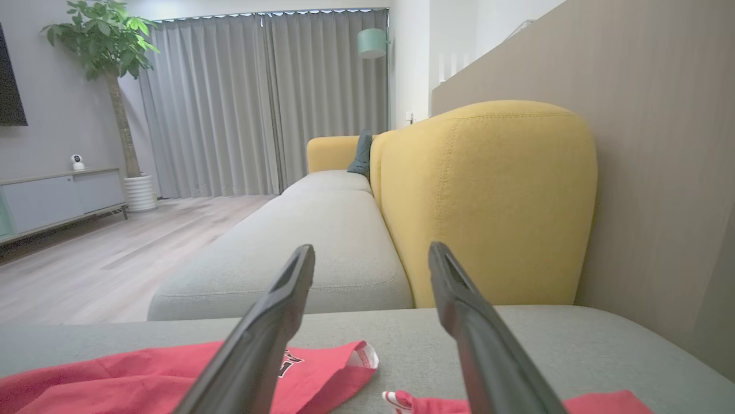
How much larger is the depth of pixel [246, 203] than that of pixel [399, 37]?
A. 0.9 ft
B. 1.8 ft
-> B
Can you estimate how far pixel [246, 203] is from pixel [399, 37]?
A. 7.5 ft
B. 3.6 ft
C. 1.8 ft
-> A
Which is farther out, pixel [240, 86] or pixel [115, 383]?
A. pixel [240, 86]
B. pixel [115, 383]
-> A
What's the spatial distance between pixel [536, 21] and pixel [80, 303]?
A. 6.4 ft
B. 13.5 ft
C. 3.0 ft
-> A
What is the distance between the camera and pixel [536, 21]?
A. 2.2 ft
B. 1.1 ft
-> A
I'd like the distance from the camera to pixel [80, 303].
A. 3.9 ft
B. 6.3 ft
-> A
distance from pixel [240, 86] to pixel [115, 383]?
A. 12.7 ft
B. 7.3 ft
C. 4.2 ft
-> A
